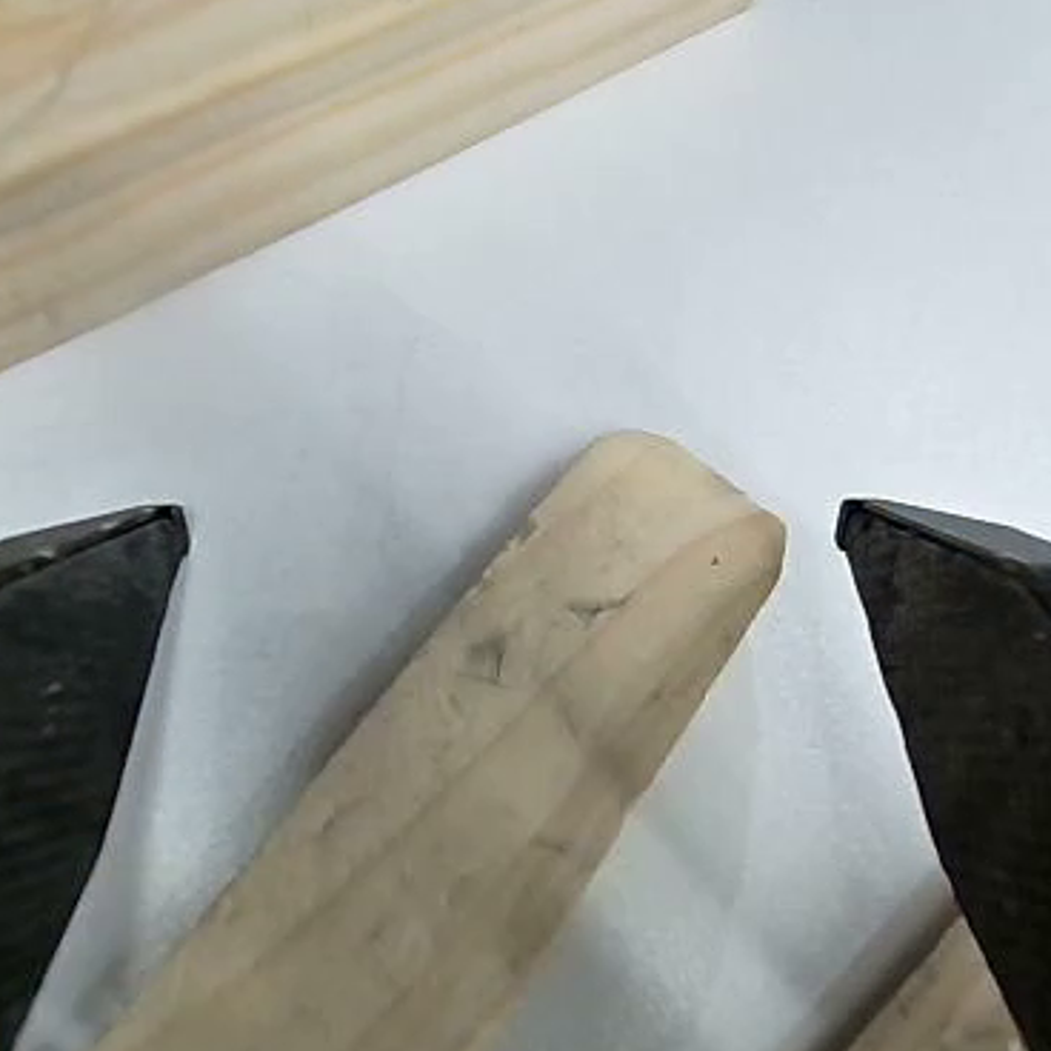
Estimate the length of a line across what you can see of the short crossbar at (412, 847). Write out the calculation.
Actual size: about 2.8 cm
Endpoints: (321, 774), (541, 951)
Apparent size = sqrt((541 - 321)^2 + (951 - 774)^2) = 282 px
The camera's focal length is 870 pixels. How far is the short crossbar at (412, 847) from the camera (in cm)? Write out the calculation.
Depth = focal length * actual size / apparent size = 870 * 2.8 / 282 = 8.6 cm
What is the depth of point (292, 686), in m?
0.097
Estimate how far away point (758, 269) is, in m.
0.126
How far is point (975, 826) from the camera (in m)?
0.073
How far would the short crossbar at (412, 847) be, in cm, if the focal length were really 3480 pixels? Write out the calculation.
Depth = focal length * actual size / apparent size = 3480 * 2.8 / 282 = 34.6 cm
